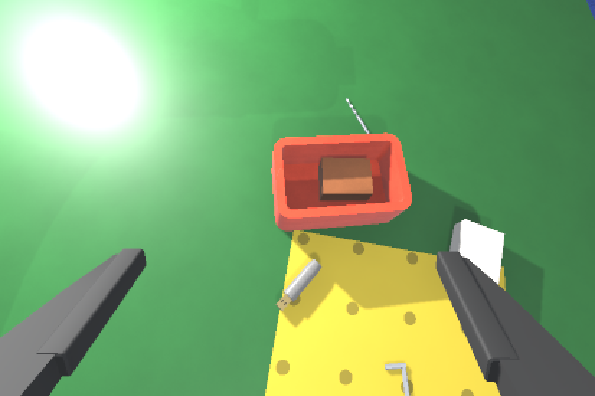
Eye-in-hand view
> Is the block @ [479, 246] left or right of the robot hand?
Right.
> What 3D move, in the hand's own frame, puts the fingertips on the hex key @ [405, 385]?
8.3 centimeters right, 22.7 centimeters down, 13.6 centimeters forward.
> how far in front of the tool tip is the bin @ [307, 182], along the approach
25.3 centimeters.
> Please give the horizontal and the vertical move that line up the jaws with pixel [342, 388].
2.9 centimeters right, 22.6 centimeters down.
> Can you confirm the jaws are lined up with the bin @ [307, 182] to within 5 centimeters? Reply YES or NO.
NO.
> Estimate the sideways and vertical offset of pixel [431, 352] from the gripper's line of sight.
11.1 centimeters right, 21.5 centimeters down.
> how much to nudge the hand left or right for the block @ [345, 180]
3.3 centimeters right.
